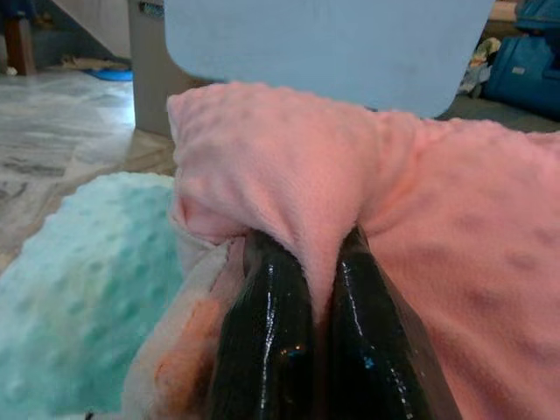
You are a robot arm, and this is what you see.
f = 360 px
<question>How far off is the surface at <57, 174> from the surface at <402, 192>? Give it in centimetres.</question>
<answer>It comes to 119.2 centimetres.</answer>
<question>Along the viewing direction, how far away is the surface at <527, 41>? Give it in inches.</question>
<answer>Looks like 40.7 inches.</answer>
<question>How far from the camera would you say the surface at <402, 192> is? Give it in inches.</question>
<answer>Looks like 4.7 inches.</answer>
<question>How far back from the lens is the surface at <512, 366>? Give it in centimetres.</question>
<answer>That's 7.9 centimetres.</answer>
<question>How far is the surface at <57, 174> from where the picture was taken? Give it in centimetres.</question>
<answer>Estimated at 105.9 centimetres.</answer>
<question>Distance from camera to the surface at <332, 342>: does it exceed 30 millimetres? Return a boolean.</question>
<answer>True</answer>
